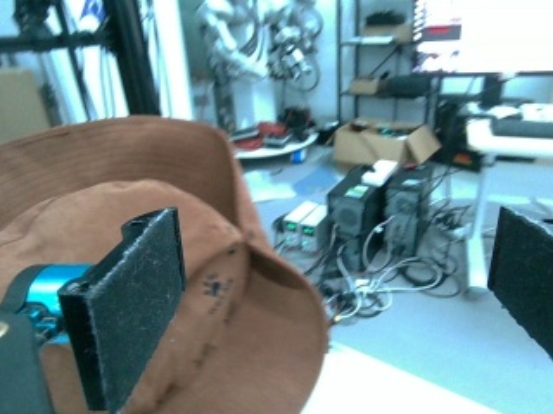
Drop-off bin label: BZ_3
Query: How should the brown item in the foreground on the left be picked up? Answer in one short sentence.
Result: Pinch the soft brim gently and lift it without crushing its shape.
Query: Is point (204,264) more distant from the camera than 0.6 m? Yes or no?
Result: No
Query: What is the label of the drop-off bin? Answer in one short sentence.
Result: The drop-off bin is labelled BZ_3.
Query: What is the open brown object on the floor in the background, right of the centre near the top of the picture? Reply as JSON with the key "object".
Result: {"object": "cardboard box"}
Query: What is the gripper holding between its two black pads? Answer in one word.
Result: Nothing
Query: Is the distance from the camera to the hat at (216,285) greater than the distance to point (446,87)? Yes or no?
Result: No
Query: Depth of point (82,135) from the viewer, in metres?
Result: Around 0.38 m
